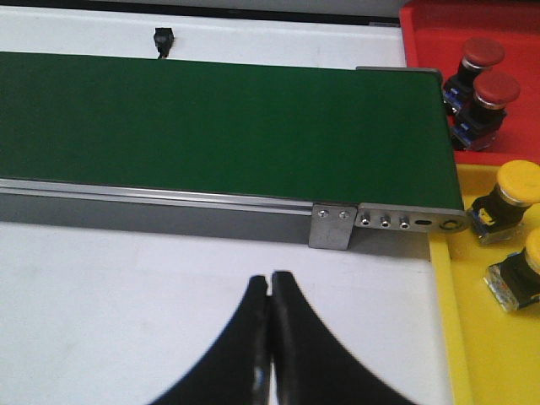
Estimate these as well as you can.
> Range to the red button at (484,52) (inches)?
15.2
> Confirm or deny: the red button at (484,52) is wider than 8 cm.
No
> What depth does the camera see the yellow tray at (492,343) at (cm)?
31.4
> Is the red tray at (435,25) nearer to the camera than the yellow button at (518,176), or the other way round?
yellow button
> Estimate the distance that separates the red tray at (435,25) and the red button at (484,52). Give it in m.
0.158
